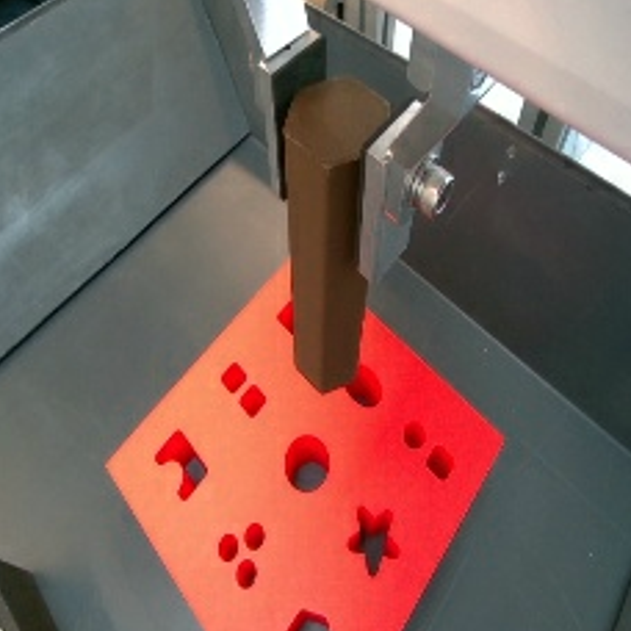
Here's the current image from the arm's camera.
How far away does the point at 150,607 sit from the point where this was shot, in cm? 35.1 cm
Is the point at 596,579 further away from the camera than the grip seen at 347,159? yes
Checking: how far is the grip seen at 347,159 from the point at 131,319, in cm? 41.0 cm
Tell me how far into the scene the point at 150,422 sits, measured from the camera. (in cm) 36.5 cm
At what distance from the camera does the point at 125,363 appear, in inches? 17.5 in
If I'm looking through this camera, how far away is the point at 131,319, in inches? 18.4 in
